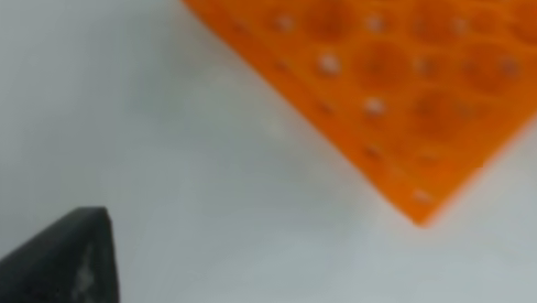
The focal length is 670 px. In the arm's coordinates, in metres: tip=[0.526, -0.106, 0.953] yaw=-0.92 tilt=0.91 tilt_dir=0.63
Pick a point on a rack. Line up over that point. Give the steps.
Rack: pixel (408, 36)
Where the gripper would land: below the image
Error right in the image: about 0.040 m
Error up in the image: about 0.150 m
Image right, in the arm's axes = (cos(yaw), sin(yaw)) = (cos(-0.92), sin(-0.92)) = (0.606, -0.796)
Image up, in the arm's axes = (-sin(yaw), cos(yaw)) = (0.796, 0.606)
Move = error right * image right + error up * image up = 0.040 * (0.606, -0.796) + 0.150 * (0.796, 0.606) = (0.144, 0.059) m
Goal = tip + move = (0.526, -0.106) + (0.144, 0.059) = (0.670, -0.047) m
Length of the move = sqrt(0.144^2 + 0.059^2) = 0.156 m
Lined up before moving (within 0.02 m)? 0.156 >= 0.02, so no
